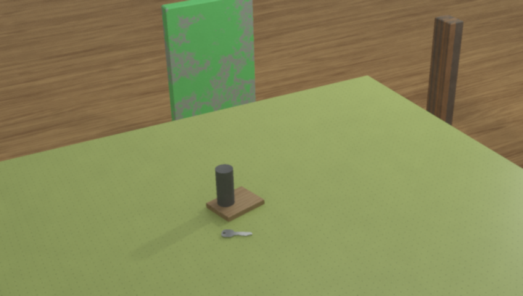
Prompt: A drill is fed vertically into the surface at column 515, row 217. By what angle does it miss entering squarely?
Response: ~0 degrees

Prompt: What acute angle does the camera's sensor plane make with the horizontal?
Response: ~61 degrees

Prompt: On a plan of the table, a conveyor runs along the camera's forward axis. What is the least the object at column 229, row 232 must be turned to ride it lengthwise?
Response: ~85 degrees

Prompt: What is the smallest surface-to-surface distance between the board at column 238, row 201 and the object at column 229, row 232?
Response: ~2.3cm

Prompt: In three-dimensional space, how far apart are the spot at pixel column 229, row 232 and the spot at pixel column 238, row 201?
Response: ~7.6cm

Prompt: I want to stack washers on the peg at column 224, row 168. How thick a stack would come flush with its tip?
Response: ~6.1cm

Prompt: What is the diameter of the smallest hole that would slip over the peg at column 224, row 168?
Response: ~2.8cm

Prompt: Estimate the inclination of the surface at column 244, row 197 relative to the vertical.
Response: ~90 degrees

